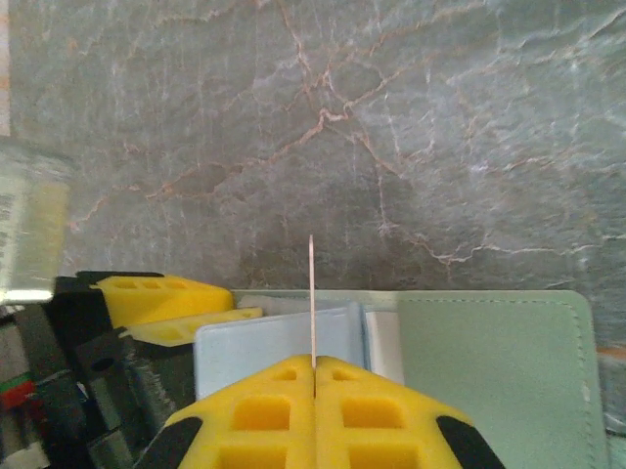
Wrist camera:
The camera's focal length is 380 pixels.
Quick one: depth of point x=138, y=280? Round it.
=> 18cm.
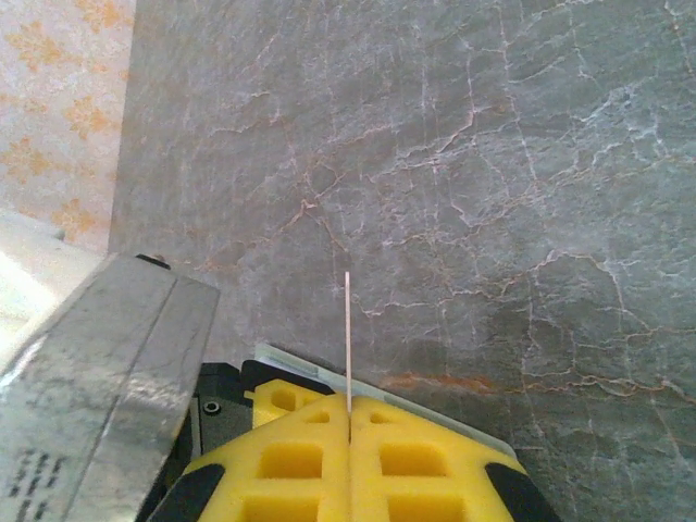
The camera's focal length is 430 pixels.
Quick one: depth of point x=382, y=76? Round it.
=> 19cm.
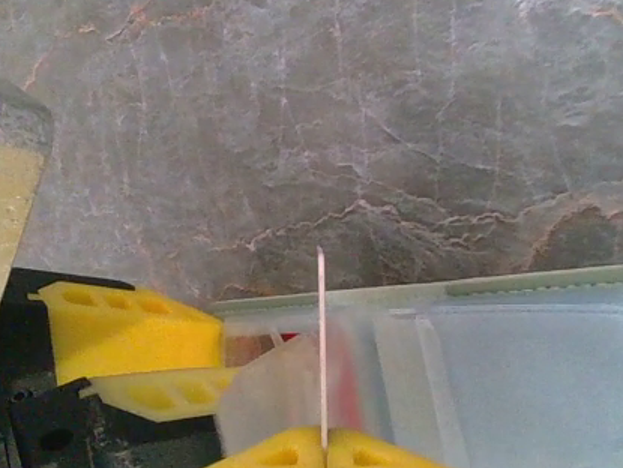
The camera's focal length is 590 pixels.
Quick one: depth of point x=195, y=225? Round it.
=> 21cm.
